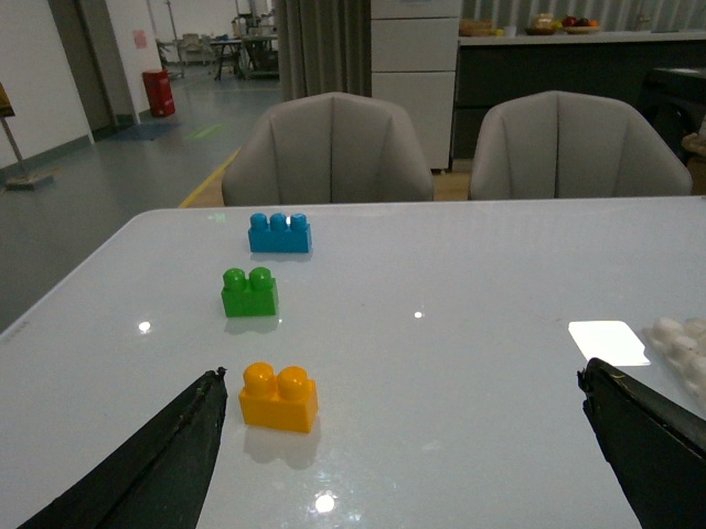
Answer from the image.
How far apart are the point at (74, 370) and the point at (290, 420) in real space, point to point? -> 27.6cm or so.
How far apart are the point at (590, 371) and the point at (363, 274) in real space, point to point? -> approx 55.2cm
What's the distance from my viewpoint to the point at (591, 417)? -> It's 9.7cm away.
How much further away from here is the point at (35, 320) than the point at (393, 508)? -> About 24.1cm further away.
